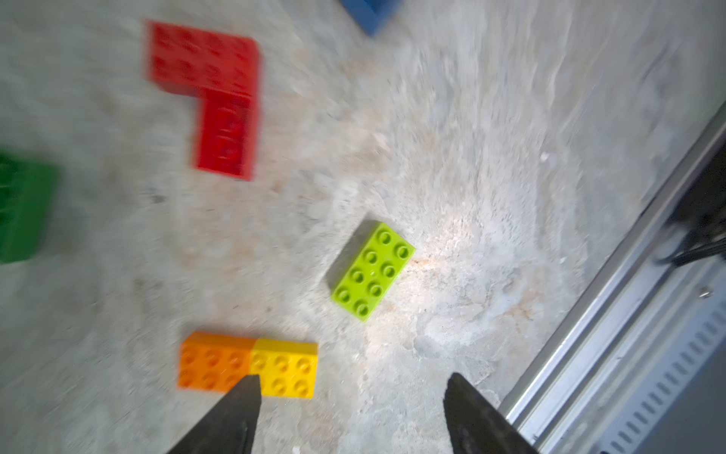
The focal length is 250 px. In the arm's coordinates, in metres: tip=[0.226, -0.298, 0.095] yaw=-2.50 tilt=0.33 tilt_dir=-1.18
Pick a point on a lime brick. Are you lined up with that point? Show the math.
Lime brick: pixel (371, 271)
Where the gripper would land: (342, 290)
Error right in the image ≈ 0.022 m
Error up in the image ≈ 0.012 m
Image right, in the arm's axes = (cos(yaw), sin(yaw)) = (cos(-2.50), sin(-2.50)) = (-0.801, -0.598)
Image up, in the arm's axes = (-sin(yaw), cos(yaw)) = (0.598, -0.801)
Move = error right · image right + error up · image up = 0.022 · (-0.801, -0.598) + 0.012 · (0.598, -0.801) = (-0.010, -0.023) m
New position = tip + move = (0.226, -0.298) + (-0.010, -0.023) = (0.216, -0.321) m
Distance to move = √((-0.010)² + (-0.023)²) = 0.025 m
Lined up (within 0.02 m)? 0.025 ≥ 0.02, so no
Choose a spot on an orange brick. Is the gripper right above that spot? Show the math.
Orange brick: pixel (213, 363)
Where the gripper would land: (342, 290)
Error right in the image ≈ -0.090 m
Error up in the image ≈ -0.042 m
Image right, in the arm's axes = (cos(yaw), sin(yaw)) = (cos(-2.50), sin(-2.50)) = (-0.801, -0.598)
Image up, in the arm's axes = (-sin(yaw), cos(yaw)) = (0.598, -0.801)
Move = error right · image right + error up · image up = -0.090 · (-0.801, -0.598) + (-0.042) · (0.598, -0.801) = (0.047, 0.087) m
New position = tip + move = (0.226, -0.298) + (0.047, 0.087) = (0.273, -0.211) m
Distance to move = √(0.047² + 0.087²) = 0.099 m
Lined up (within 0.02 m)? 0.099 ≥ 0.02, so no
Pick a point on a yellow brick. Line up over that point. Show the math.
Yellow brick: pixel (284, 367)
Where the gripper would land: (342, 290)
Error right in the image ≈ -0.043 m
Error up in the image ≈ -0.049 m
Image right, in the arm's axes = (cos(yaw), sin(yaw)) = (cos(-2.50), sin(-2.50)) = (-0.801, -0.598)
Image up, in the arm's axes = (-sin(yaw), cos(yaw)) = (0.598, -0.801)
Move = error right · image right + error up · image up = -0.043 · (-0.801, -0.598) + (-0.049) · (0.598, -0.801) = (0.005, 0.065) m
New position = tip + move = (0.226, -0.298) + (0.005, 0.065) = (0.231, -0.233) m
Distance to move = √(0.005² + 0.065²) = 0.065 m
Lined up already (within 0.02 m)? 0.065 ≥ 0.02, so no
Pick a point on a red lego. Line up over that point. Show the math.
Red lego: pixel (220, 79)
Where the gripper would land: (342, 290)
Error right in the image ≈ -0.073 m
Error up in the image ≈ 0.131 m
Image right, in the arm's axes = (cos(yaw), sin(yaw)) = (cos(-2.50), sin(-2.50)) = (-0.801, -0.598)
Image up, in the arm's axes = (-sin(yaw), cos(yaw)) = (0.598, -0.801)
Move = error right · image right + error up · image up = -0.073 · (-0.801, -0.598) + 0.131 · (0.598, -0.801) = (0.137, -0.061) m
New position = tip + move = (0.226, -0.298) + (0.137, -0.061) = (0.363, -0.359) m
Distance to move = √(0.137² + (-0.061)²) = 0.150 m
Lined up already (within 0.02 m)? 0.150 ≥ 0.02, so no
